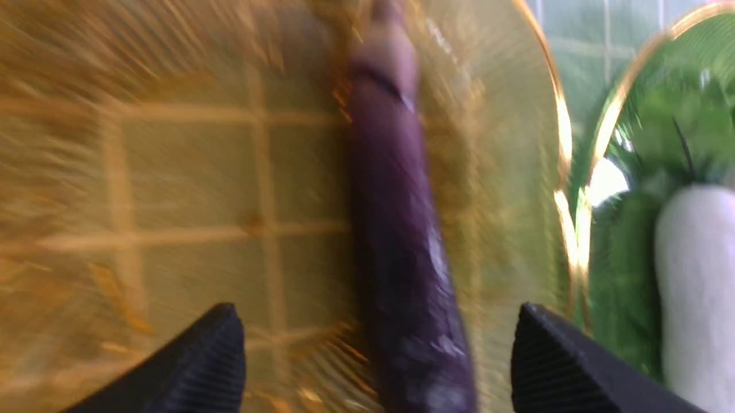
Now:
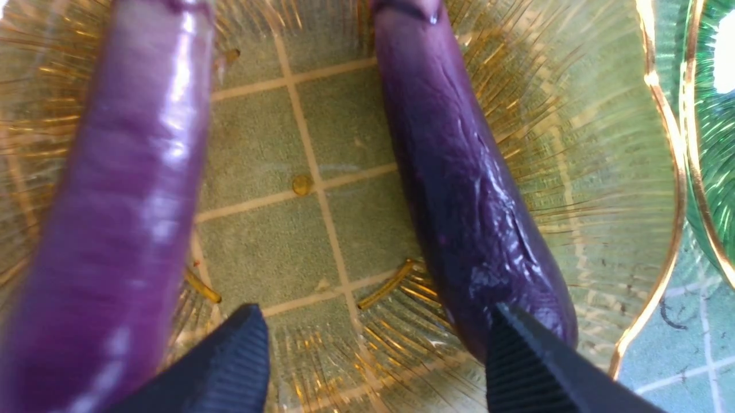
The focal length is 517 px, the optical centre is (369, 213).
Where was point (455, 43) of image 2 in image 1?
[420, 128]
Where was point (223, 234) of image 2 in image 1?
[160, 260]
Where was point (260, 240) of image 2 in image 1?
[197, 271]
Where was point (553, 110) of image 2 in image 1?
[475, 206]
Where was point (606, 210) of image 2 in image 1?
[502, 298]
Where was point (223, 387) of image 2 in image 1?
on the gripper
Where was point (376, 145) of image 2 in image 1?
[330, 201]
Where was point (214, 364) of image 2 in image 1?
on the gripper
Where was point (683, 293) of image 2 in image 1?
hidden
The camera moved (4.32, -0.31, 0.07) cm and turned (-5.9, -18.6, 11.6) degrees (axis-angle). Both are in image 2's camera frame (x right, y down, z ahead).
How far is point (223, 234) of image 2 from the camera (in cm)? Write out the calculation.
Same point in image 1: (160, 260)
Lens distortion: small
Without the rotation = (160, 260) rotated by (5.9, 18.6, -11.6) degrees = (345, 227)
Shift in x = 345 - 223 = 122 px
Pixels from centre = 345 - 369 = -24 px
Depth = (focal length * move right - pixels from centre * move ahead) / shift = (517 * 4.32 - (-24) * 0.07) / 122 = (2233.44 - (-1.68)) / 122 = 2235.12 / 122 = 18.3 cm
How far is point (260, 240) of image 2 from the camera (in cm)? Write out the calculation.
Same point in image 1: (197, 271)
Lens distortion: small
Without the rotation = (197, 271) rotated by (5.9, 18.6, -11.6) degrees = (379, 231)
Shift in x = 379 - 260 = 119 px
Pixels from centre = 379 - 369 = 10 px
Depth = (focal length * move right - pixels from centre * move ahead) / shift = (517 * 4.32 - 10 * 0.07) / 119 = (2233.44 - 0.7) / 119 = 2232.74 / 119 = 18.8 cm
